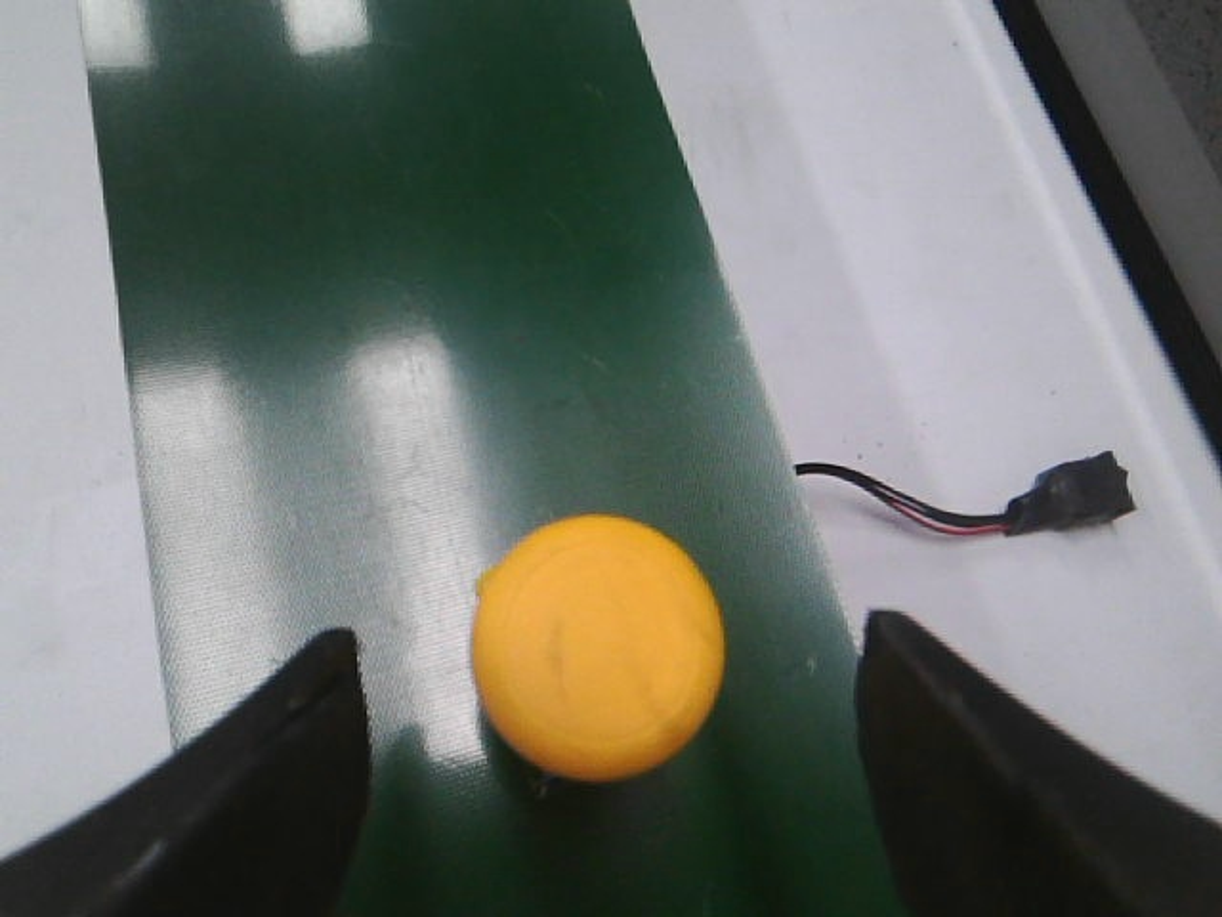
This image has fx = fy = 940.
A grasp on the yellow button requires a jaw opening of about 4.0 centimetres.
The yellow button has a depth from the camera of 14.1 centimetres.
